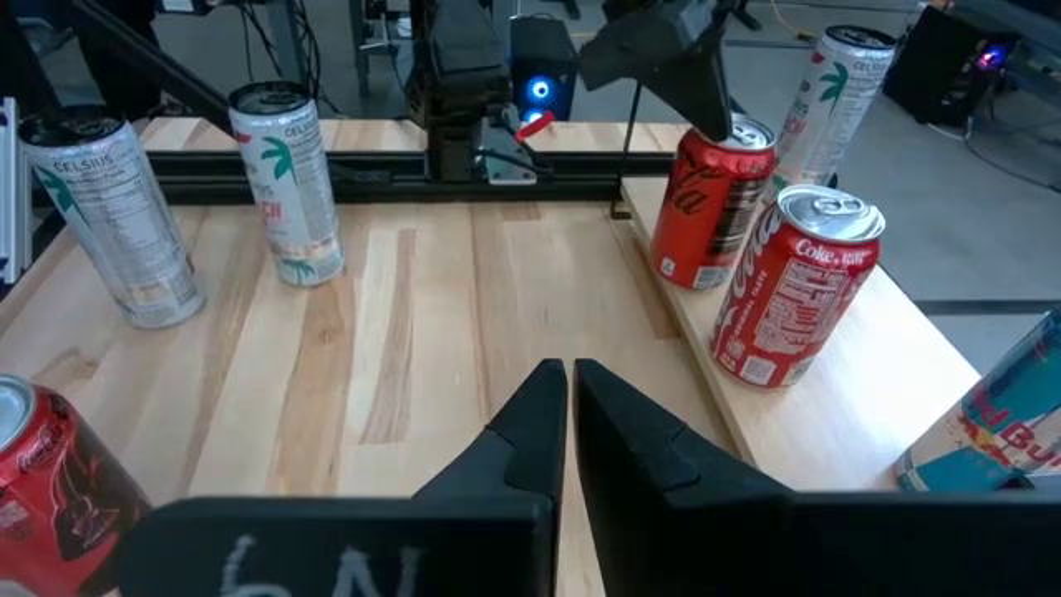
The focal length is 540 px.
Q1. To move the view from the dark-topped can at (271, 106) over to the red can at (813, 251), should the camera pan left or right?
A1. right

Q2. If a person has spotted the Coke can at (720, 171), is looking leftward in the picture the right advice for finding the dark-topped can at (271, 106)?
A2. yes

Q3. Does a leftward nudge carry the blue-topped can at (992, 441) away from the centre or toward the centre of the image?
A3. toward the centre

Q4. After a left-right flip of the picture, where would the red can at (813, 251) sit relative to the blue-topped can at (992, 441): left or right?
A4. right

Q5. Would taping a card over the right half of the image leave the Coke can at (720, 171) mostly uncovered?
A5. no

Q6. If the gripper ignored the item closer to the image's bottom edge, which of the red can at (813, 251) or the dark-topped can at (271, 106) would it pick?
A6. the dark-topped can

